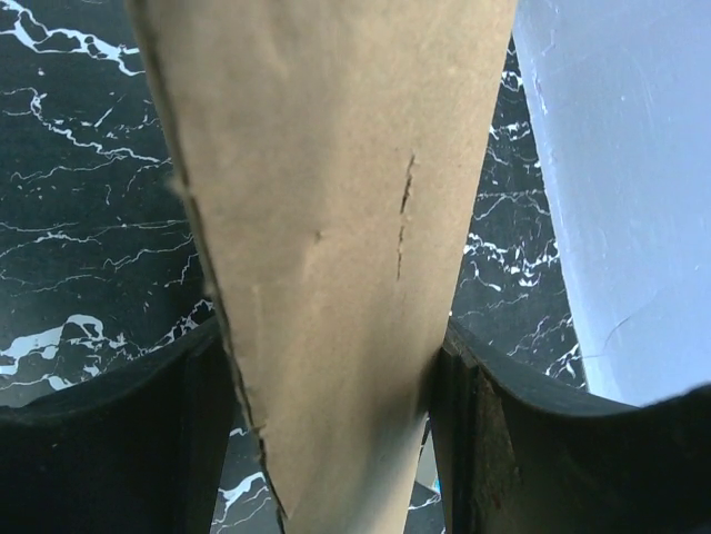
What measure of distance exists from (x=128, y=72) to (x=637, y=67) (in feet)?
1.599

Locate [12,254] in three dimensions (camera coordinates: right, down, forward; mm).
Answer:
(-203, -10, 255)

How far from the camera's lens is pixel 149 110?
30.4 centimetres

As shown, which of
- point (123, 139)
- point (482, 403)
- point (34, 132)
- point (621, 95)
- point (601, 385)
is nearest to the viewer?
point (482, 403)

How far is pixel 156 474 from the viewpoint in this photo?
87mm

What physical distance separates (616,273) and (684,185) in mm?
116

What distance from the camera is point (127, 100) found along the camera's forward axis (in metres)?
0.297

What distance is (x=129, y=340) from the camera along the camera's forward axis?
0.281 metres

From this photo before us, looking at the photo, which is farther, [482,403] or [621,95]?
[621,95]

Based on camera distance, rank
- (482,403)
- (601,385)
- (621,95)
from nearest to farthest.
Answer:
(482,403), (621,95), (601,385)

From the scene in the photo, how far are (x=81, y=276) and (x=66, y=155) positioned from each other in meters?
0.078

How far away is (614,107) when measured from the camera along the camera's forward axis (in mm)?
479

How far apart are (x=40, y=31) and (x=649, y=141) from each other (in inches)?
21.40

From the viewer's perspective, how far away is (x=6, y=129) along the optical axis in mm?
260

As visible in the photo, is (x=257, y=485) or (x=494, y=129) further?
(x=494, y=129)

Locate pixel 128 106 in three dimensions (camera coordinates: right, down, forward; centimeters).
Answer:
(-15.6, -11.3, 29.7)

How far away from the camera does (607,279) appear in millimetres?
516

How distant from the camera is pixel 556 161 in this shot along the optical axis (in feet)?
1.772

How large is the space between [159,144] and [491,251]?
13.18 inches

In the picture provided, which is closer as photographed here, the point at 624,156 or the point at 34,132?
the point at 34,132

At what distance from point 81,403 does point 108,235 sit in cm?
24.0

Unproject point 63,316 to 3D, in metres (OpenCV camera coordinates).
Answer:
(-0.179, 0.028, 0.265)

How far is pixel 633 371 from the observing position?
51.0cm
